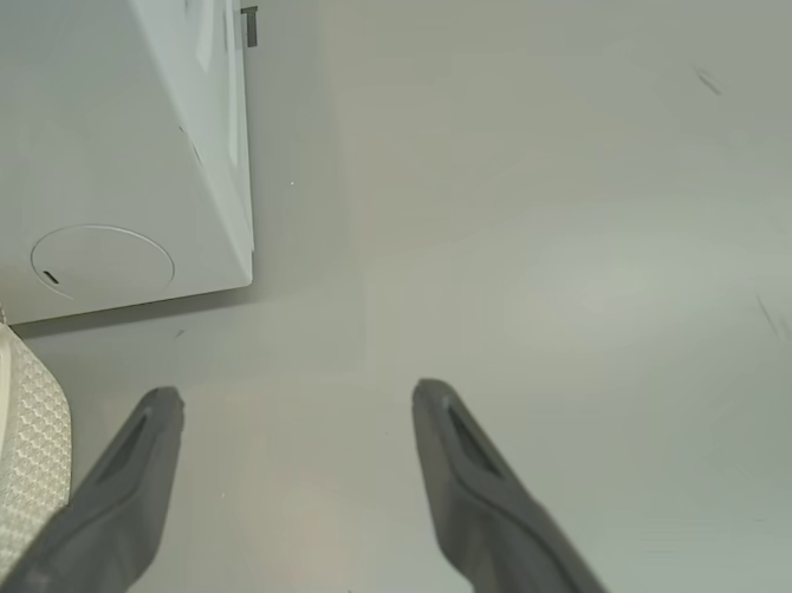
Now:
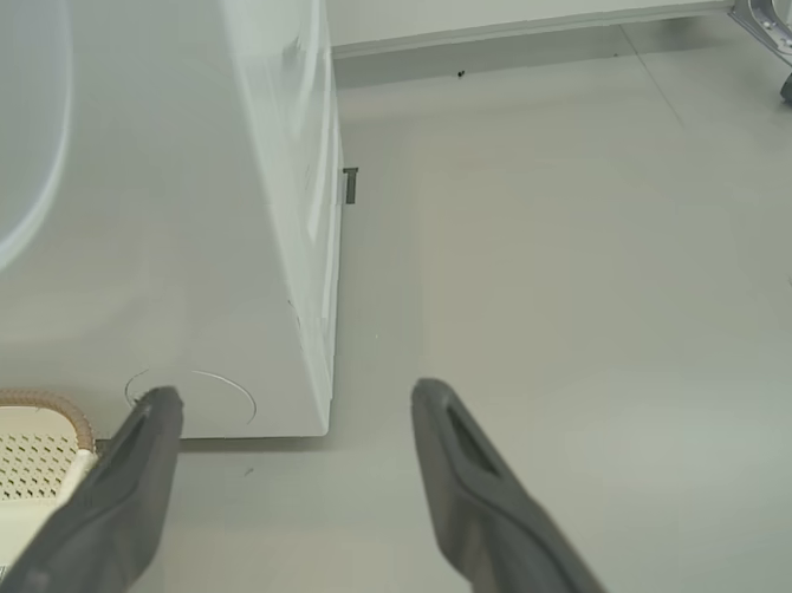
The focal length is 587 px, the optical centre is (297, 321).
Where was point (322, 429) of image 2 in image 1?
[246, 280]
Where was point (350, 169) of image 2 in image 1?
[248, 9]
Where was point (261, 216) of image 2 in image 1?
[131, 27]
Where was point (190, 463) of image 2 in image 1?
[121, 334]
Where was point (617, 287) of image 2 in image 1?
[530, 106]
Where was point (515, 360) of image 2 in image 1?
[434, 190]
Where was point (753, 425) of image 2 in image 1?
[661, 222]
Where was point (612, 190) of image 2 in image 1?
[522, 7]
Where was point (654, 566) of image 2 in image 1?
[572, 361]
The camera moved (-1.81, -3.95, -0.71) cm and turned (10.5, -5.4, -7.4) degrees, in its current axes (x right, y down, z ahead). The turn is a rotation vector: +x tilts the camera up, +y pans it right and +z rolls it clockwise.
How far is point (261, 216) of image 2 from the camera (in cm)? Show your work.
In image 1: (131, 27)
Lens distortion: small
Corrected for the turn = (131, 27) rotated by (-10.5, 5.4, 7.4) degrees = (228, 142)
Shift in y = 142 - 216 = -74 px
Pixels from centre = 142 - 321 = -179 px
Depth = (focal length × move down - pixels from centre × move ahead) / shift = (587 × (-3.95) - (-179) × (-0.71)) / (-74) = (-2318.65 - 127.09) / (-74) = -2445.74 / (-74) = 33.1 cm
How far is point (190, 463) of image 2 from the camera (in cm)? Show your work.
In image 1: (121, 334)
Lens distortion: small
Corrected for the turn = (121, 334) rotated by (-10.5, 5.4, 7.4) degrees = (170, 422)
Shift in y = 422 - 463 = -41 px
Pixels from centre = 422 - 321 = 101 px
Depth = (focal length × move down - pixels from centre × move ahead) / shift = (587 × (-3.95) - 101 × (-0.71)) / (-41) = (-2318.65 - (-71.71)) / (-41) = -2246.94 / (-41) = 54.8 cm
